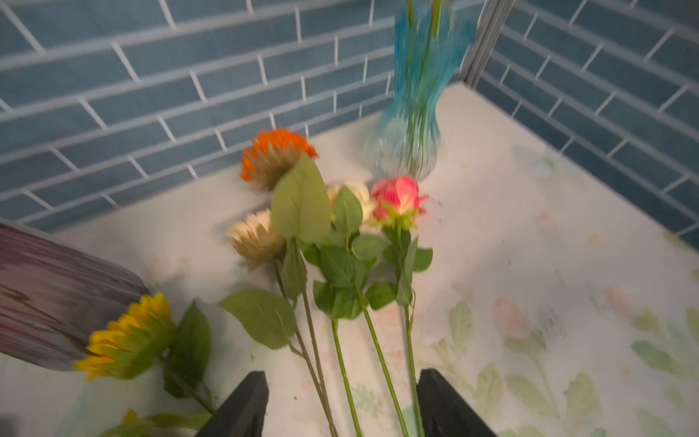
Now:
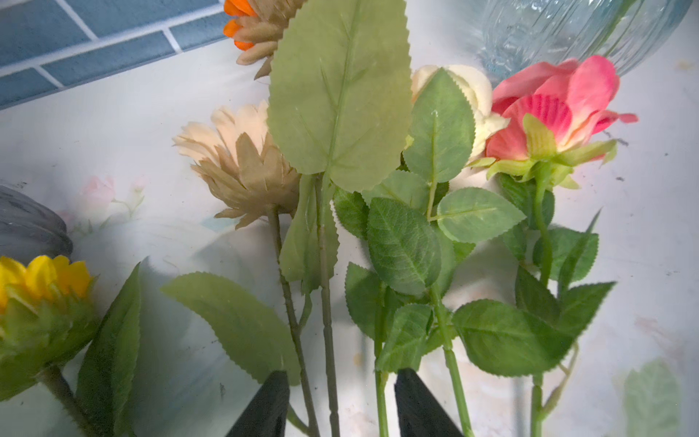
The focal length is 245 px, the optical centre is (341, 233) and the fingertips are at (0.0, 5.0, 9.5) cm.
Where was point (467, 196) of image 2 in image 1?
[364, 238]
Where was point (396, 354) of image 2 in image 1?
[338, 313]
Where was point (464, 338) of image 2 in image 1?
[370, 302]
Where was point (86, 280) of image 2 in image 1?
[168, 309]
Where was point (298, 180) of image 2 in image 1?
[285, 241]
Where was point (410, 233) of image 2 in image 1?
[341, 259]
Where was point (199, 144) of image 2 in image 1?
[240, 231]
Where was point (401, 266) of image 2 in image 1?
[338, 274]
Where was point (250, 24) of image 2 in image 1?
[257, 174]
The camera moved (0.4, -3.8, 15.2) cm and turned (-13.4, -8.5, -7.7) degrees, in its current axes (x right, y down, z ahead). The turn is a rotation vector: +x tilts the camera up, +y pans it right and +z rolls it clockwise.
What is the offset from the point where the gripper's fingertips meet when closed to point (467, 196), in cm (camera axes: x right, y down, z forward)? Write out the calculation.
Same point in image 1: (364, 238)
Lens distortion: small
With the camera's turn undone = (364, 238) rotated by (13.4, 8.5, 7.7) degrees = (405, 185)
Parallax in x = 405 - 467 = -62 px
Pixels from centre = 405 - 341 = 64 px
Depth = (focal length * move right - pixels from centre * move ahead) / parallax = (245 * 0.4 - 64 * 15.2) / (-62) = (98 - 972.8) / (-62) = -874.8 / (-62) = 14.1 cm
Right of the camera = (x - centre x) * depth / focal length = (467 - 341) * 14.1 / 245 = 7.3 cm
Down from the camera = (y - centre y) * depth / focal length = (196 - 233) * 14.1 / 245 = -2.1 cm
Offset = (right, down, depth) - fingertips = (7.3, -2.1, 14.1) - (0.0, 5.0, 9.5) = (7.3, -7.1, 4.6) cm
Between the fingers? no
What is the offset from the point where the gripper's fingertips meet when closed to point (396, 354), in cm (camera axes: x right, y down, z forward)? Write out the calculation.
Same point in image 1: (338, 313)
Lens distortion: small
With the camera's turn undone = (338, 313) rotated by (13.4, 8.5, 7.7) degrees = (367, 255)
Parallax in y = 255 - 354 = -99 px
Pixels from centre = 255 - 233 = 22 px
Depth = (focal length * move down - pixels from centre * move ahead) / parallax = (245 * (-3.8) - 22 * 15.2) / (-99) = (-931 - 334.4) / (-99) = -1265.4 / (-99) = 12.8 cm
Right of the camera ~ 2.8 cm
Down from the camera ~ 5.9 cm
Offset = (right, down, depth) - fingertips = (2.8, 5.9, 12.8) - (0.0, 5.0, 9.5) = (2.8, 0.9, 3.3) cm
Between the fingers? no
